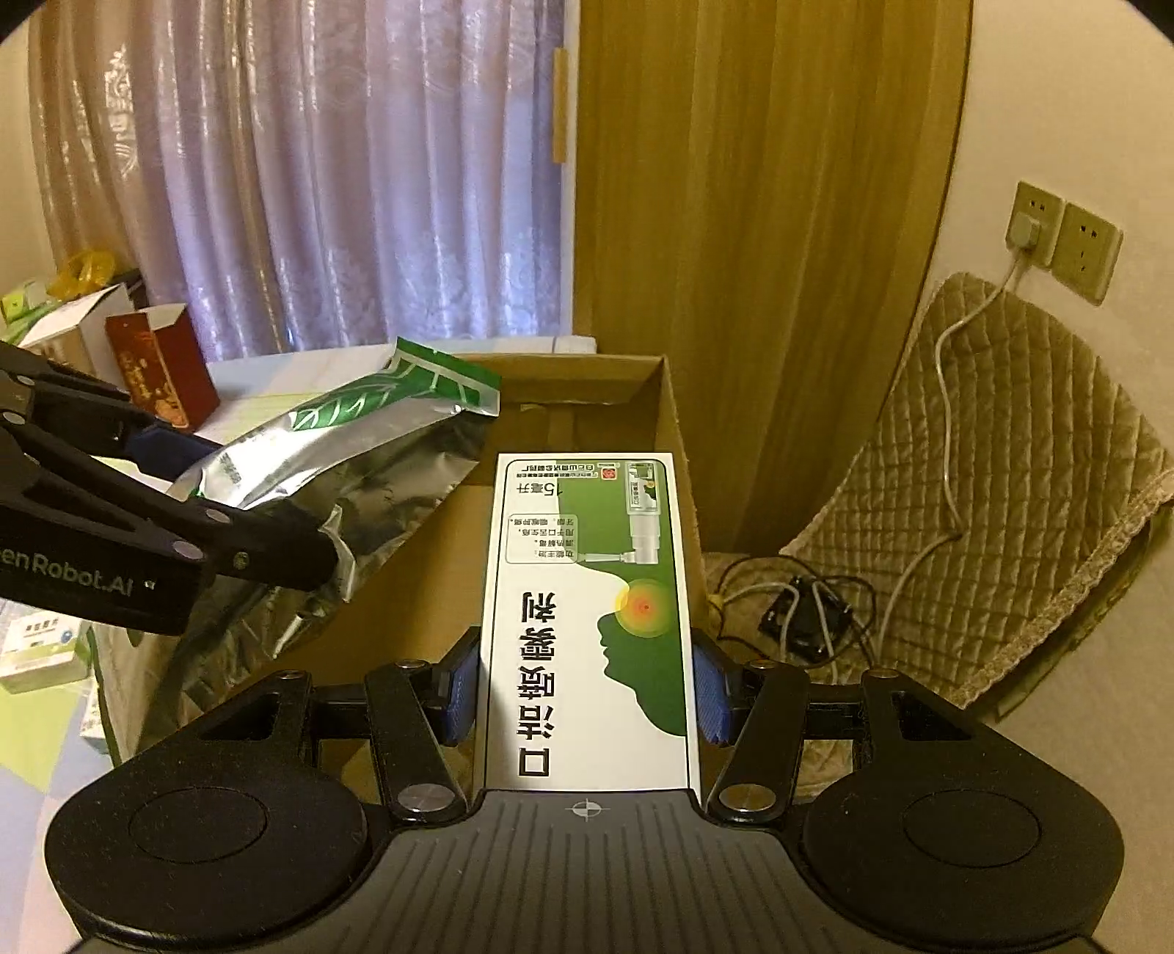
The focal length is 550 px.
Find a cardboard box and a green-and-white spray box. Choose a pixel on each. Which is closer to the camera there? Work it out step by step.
Cardboard box: pixel (156, 349), depth: about 45.2 cm
Green-and-white spray box: pixel (585, 700), depth: about 11.6 cm
Compare the depths: 11.6 < 45.2
Closer to the camera: green-and-white spray box
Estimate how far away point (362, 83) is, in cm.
101.3
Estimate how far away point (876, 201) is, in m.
0.559
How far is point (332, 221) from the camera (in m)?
1.252
